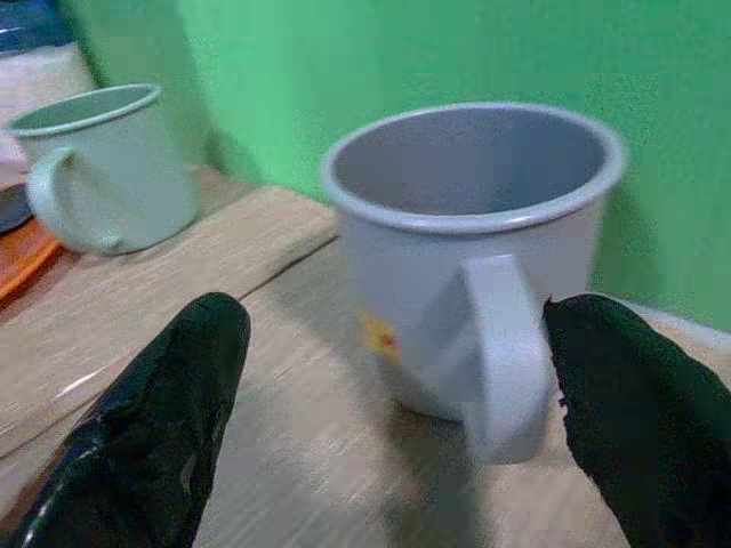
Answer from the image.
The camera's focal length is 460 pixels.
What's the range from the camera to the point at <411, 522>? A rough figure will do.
15 cm
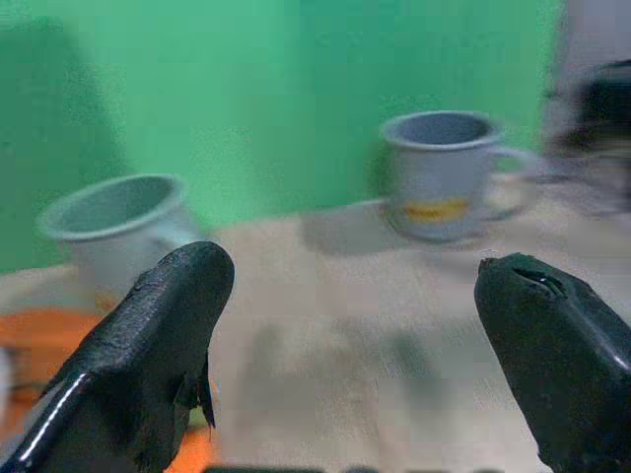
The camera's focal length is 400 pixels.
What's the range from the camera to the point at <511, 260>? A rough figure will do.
9 cm
